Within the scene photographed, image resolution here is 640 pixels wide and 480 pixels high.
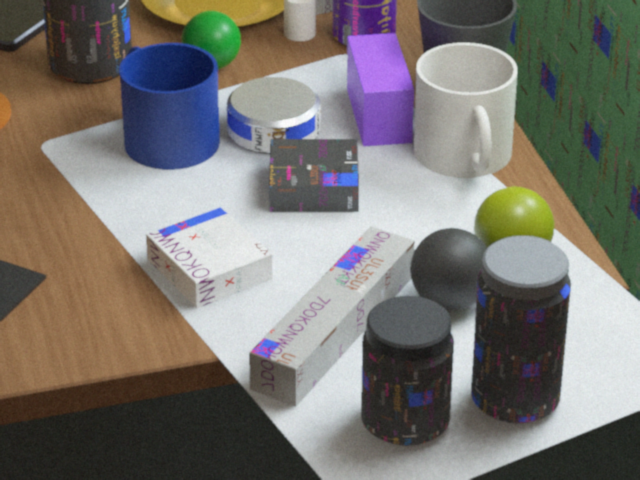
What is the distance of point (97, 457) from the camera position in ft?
7.869

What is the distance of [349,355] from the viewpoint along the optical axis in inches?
62.17

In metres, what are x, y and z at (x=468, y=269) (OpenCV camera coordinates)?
(0.117, 0.023, 1.584)

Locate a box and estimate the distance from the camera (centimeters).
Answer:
(209, 257), 163.9 centimeters

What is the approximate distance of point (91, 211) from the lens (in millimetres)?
1739

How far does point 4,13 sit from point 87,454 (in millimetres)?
630

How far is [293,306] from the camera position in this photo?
156.9 centimetres

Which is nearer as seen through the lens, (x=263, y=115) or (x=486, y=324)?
(x=486, y=324)

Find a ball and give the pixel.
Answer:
[214,36]

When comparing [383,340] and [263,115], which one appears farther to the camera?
[263,115]

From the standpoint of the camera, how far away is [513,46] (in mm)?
2751

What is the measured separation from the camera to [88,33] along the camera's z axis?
187.2 cm

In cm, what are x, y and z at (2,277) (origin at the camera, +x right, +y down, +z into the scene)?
(-26.1, 3.1, 165.5)

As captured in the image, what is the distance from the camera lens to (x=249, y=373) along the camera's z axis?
153.4cm

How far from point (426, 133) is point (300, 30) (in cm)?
25.1

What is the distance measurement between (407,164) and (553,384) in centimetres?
36.3

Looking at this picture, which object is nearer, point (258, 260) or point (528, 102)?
point (258, 260)

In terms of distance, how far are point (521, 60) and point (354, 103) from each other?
35.85 inches

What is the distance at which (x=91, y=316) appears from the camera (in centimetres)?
161.9
